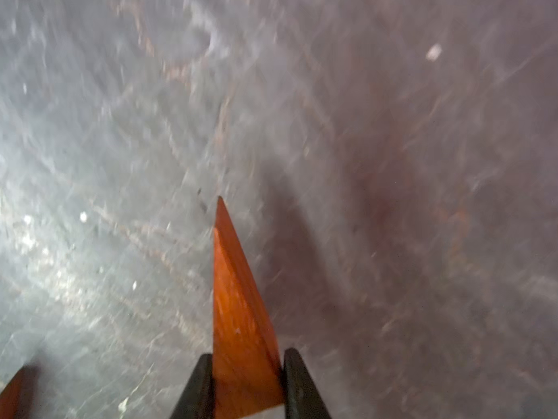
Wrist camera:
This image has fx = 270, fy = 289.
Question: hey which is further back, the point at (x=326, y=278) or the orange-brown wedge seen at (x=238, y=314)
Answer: That would be the point at (x=326, y=278).

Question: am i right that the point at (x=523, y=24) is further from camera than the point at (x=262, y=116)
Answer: Yes

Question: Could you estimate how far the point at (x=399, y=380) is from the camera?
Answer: It's roughly 19.6cm from the lens.

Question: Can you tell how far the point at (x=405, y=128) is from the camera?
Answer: Looks like 16.8cm.

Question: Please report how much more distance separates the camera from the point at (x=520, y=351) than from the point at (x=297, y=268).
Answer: Something like 7.9cm.

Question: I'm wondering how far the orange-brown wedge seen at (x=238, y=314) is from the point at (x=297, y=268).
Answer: Around 7.9cm.

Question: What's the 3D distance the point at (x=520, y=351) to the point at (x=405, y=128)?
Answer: About 19.7cm apart.

